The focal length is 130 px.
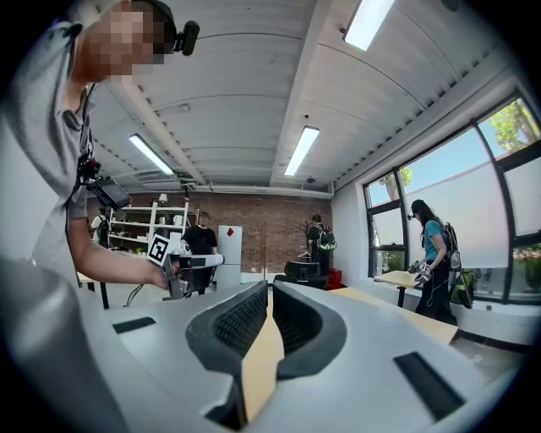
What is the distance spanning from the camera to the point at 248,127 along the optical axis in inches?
65.82

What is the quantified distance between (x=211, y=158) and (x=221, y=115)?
1.122 m

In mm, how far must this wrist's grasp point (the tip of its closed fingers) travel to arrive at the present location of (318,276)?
1144

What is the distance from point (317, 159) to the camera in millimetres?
2380

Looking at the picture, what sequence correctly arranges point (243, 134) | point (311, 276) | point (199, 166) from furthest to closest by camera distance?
point (199, 166)
point (243, 134)
point (311, 276)

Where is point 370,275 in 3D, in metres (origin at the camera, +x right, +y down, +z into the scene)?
(2.137, 1.219, 2.162)

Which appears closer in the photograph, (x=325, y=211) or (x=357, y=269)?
(x=357, y=269)

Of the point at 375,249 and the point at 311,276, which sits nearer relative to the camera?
the point at 311,276

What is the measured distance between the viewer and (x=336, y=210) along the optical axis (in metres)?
3.197

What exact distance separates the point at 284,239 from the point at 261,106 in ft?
8.867

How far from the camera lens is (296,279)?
1021 mm

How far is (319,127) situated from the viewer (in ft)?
5.226

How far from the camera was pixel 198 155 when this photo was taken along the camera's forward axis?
2.266 m

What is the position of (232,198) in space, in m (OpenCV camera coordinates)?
(-0.931, -0.492, 3.144)

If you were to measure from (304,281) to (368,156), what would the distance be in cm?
260.5

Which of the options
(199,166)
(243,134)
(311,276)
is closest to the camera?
(311,276)

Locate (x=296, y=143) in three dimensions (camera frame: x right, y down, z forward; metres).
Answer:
(0.455, -1.279, 1.995)

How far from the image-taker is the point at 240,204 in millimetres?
3143

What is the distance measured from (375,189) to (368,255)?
1.439 metres

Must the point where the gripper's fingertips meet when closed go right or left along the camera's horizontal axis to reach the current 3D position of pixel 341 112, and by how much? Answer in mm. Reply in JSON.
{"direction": "right", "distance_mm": 953}

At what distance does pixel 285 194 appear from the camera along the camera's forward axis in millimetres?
3168

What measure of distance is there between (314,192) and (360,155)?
4.518ft

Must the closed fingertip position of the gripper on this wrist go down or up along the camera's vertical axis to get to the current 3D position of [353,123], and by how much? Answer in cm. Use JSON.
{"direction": "up", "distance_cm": 140.9}

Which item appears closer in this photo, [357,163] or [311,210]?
[357,163]

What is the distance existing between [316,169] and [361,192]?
1.154 metres

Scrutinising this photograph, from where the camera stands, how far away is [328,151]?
6.953ft

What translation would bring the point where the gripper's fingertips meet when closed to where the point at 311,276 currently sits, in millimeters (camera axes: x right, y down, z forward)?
(372, 458, 929)
